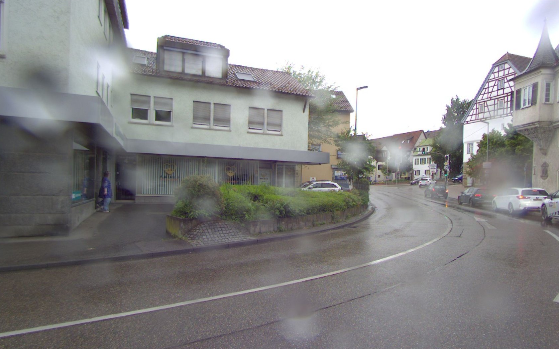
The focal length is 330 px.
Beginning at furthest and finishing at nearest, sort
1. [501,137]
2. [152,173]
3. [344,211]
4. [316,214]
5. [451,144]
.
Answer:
[451,144] → [501,137] → [152,173] → [344,211] → [316,214]

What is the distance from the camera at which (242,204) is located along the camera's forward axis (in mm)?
10483

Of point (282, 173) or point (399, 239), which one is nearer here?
point (399, 239)

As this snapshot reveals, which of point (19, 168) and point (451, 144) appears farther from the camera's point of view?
point (451, 144)

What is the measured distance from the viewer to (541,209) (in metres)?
14.9

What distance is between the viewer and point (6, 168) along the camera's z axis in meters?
8.19

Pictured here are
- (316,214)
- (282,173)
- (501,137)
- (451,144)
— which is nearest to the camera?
(316,214)

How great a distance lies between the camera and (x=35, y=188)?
841 centimetres

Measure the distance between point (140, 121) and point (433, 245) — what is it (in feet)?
50.5

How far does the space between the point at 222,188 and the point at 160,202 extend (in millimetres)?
8781

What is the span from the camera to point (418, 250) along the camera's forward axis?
781 centimetres

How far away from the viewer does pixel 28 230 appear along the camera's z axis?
8.31 metres

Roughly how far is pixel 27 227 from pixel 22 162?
1609mm

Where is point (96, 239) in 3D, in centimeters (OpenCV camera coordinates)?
(-464, 159, 820)

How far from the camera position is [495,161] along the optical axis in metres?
41.0

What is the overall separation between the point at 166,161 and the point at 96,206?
17.0 ft

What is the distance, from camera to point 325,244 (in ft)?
42.8

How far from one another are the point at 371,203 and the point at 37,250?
19.2 metres

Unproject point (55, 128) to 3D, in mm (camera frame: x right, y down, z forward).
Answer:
(-5874, -1164, 8567)

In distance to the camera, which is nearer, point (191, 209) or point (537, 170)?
point (191, 209)

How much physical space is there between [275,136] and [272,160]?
1.59 meters

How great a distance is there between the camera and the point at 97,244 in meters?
7.73

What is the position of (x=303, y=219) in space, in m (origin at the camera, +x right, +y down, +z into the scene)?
(0.88, 1.62, 12.09)
